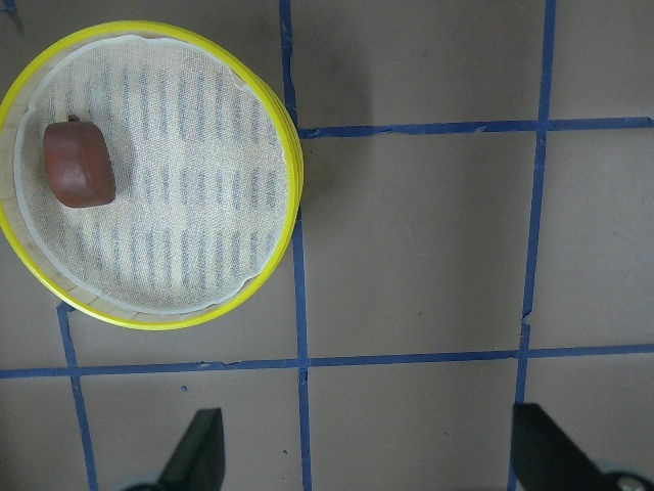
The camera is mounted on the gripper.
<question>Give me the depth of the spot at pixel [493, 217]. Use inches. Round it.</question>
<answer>About 19in</answer>
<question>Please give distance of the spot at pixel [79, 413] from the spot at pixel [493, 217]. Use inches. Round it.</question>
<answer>About 19in</answer>
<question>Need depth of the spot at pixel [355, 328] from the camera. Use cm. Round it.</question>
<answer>About 50cm</answer>
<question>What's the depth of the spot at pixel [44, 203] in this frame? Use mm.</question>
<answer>About 368mm</answer>
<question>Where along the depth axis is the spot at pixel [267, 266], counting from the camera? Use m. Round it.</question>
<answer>About 0.36m</answer>
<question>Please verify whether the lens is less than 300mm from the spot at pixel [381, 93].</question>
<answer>Nope</answer>
